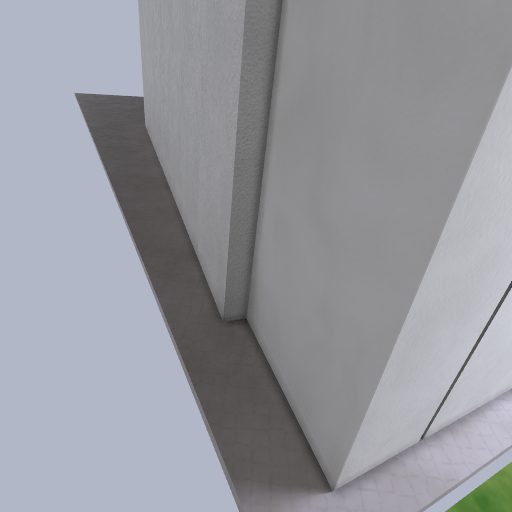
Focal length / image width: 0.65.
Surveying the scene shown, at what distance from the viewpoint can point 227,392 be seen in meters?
1.211

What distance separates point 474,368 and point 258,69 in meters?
1.114

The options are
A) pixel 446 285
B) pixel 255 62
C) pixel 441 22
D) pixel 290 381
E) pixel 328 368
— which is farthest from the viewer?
pixel 290 381

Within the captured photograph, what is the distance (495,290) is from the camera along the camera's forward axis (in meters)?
0.779

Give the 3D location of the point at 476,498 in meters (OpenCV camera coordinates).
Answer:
(0.767, 0.844, 1.177)

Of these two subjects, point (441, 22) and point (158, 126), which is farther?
point (158, 126)

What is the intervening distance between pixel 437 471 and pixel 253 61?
1.380 m

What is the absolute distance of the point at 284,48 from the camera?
38.93 inches

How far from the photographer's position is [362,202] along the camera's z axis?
72.7 centimetres

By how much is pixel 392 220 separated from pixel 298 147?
0.421m

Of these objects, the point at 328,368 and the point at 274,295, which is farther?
the point at 274,295

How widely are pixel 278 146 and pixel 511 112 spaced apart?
687 millimetres

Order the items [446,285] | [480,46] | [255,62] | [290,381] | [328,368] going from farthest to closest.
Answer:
[290,381], [255,62], [328,368], [446,285], [480,46]

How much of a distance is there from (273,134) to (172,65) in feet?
5.090

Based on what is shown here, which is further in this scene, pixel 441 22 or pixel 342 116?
pixel 342 116

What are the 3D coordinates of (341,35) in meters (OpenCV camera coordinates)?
(0.188, -0.484, 0.742)

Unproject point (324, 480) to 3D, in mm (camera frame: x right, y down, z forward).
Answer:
(200, 655, 986)

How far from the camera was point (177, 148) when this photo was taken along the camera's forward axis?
2356 mm

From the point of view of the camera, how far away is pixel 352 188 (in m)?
0.754

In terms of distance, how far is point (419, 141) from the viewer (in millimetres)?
575

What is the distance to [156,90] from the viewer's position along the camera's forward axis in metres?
3.290

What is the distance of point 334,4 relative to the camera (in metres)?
0.754

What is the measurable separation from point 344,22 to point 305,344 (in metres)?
0.833
